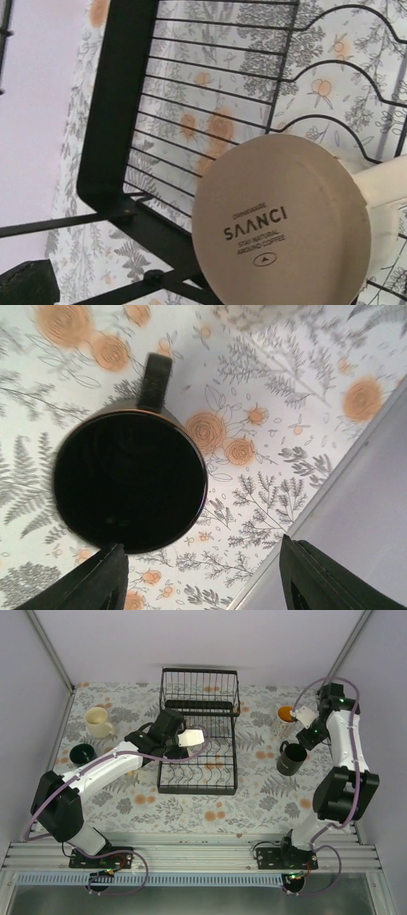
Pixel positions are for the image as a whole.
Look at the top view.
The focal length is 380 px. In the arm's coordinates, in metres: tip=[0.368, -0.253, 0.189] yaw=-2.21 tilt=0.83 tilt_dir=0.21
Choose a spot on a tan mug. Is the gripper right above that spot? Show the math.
Tan mug: pixel (281, 230)
Spot straight below the gripper: (353, 235)
Offset right in the image ≈ -0.031 m
Offset up in the image ≈ 0.000 m
Image right, in the arm's axes = (cos(yaw), sin(yaw)) = (cos(-2.21), sin(-2.21)) = (-0.597, -0.803)
Image up, in the arm's axes = (-sin(yaw), cos(yaw)) = (0.803, -0.597)
Move = offset right · image right + offset up · image up = -0.031 · (-0.597, -0.803) + 0.000 · (0.803, -0.597) = (0.019, 0.025) m
Target = tip + move = (0.368, -0.253) + (0.019, 0.025) = (0.387, -0.228) m
Distance to move = √(0.019² + 0.025²) = 0.031 m
Lined up (within 0.02 m)? 0.031 ≥ 0.02, so no
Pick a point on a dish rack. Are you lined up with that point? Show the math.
Dish rack: pixel (113, 64)
Spot straight below the gripper: (353, 235)
Offset right in the image ≈ -0.226 m
Offset up in the image ≈ 0.122 m
Image right, in the arm's axes = (cos(yaw), sin(yaw)) = (cos(-2.21), sin(-2.21)) = (-0.597, -0.803)
Image up, in the arm's axes = (-sin(yaw), cos(yaw)) = (0.803, -0.597)
Move = offset right · image right + offset up · image up = -0.226 · (-0.597, -0.803) + 0.122 · (0.803, -0.597) = (0.233, 0.109) m
Target = tip + move = (0.368, -0.253) + (0.233, 0.109) = (0.601, -0.144) m
Distance to move = √(0.233² + 0.109²) = 0.257 m
Lined up (within 0.02 m)? 0.257 ≥ 0.02, so no
